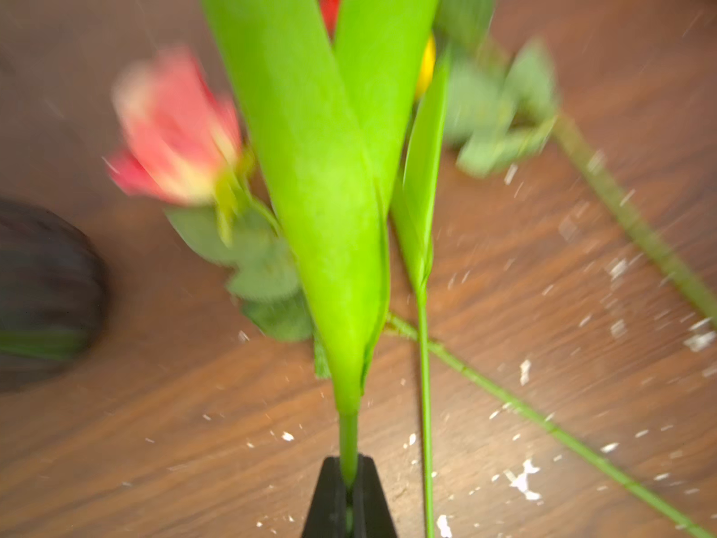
depth from camera for the surface at <474, 189>
(Unit: inches) Roughly is fine. Just the number.
8

Give me the depth of the surface at <580, 293>. (Unit: inches) Roughly is fine. Just the number.
8

What's the range from the camera to the surface at <392, 331> in inches? Roughly is fine. Just the number.
8

how far away is the surface at <700, 343> from the camera in this shot
(Unit: inches) Roughly is fine. Just the number.
8

Report the depth value at the surface at <205, 440>. (Unit: inches) Roughly is fine. Just the number.
7

How far away does the surface at <625, 218> sit from the point where this was shot in inches? Roughly is fine. Just the number.
8

What's the depth to the surface at <658, 73> in inches? Roughly is fine. Just the number.
9

What's the as-the-crow-flies distance from the surface at <625, 218> to the surface at <474, 189> in inches? Roughly is fine. Just the number.
4

